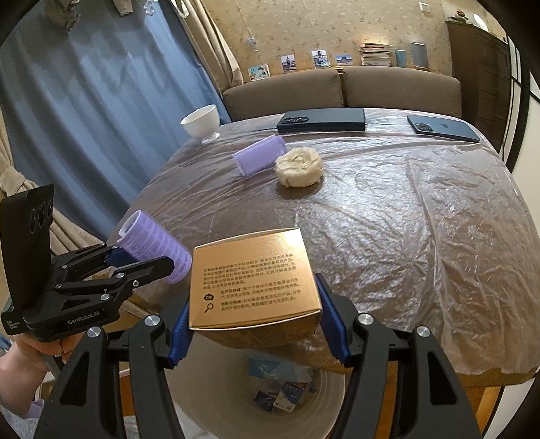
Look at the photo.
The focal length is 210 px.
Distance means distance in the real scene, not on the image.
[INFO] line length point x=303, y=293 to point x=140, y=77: 133 centimeters
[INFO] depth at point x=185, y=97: 117 centimeters
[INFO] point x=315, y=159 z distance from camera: 24 centimeters
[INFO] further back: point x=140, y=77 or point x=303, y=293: point x=140, y=77
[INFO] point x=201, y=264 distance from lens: 10 centimeters
